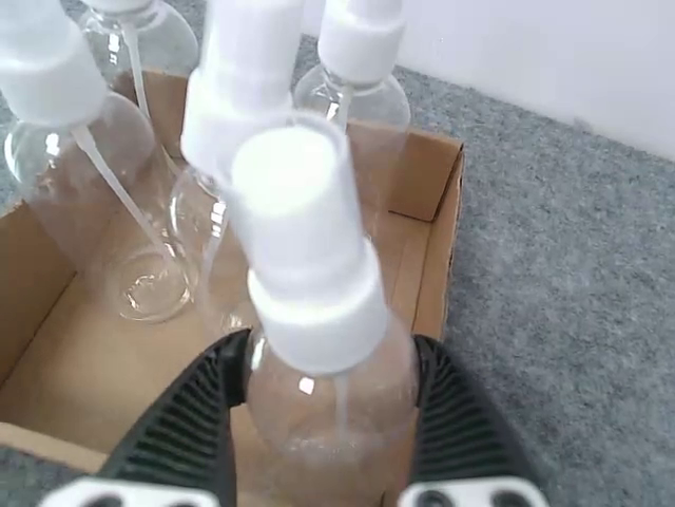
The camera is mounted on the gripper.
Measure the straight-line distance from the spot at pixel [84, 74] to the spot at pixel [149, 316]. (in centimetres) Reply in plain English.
From the spot at pixel [84, 74] to the spot at pixel [149, 316] it is 11.4 cm.
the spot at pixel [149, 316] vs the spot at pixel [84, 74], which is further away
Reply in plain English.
Given the spot at pixel [149, 316] and the spot at pixel [84, 74], the farther one from the lens is the spot at pixel [149, 316].
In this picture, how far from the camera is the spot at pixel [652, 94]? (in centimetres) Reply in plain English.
The range from the camera to the spot at pixel [652, 94] is 28.1 cm.
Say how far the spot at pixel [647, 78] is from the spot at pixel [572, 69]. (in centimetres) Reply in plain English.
From the spot at pixel [647, 78] to the spot at pixel [572, 69] it is 4.1 cm.
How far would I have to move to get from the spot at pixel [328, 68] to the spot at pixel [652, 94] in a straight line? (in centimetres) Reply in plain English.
The spot at pixel [328, 68] and the spot at pixel [652, 94] are 23.6 cm apart.
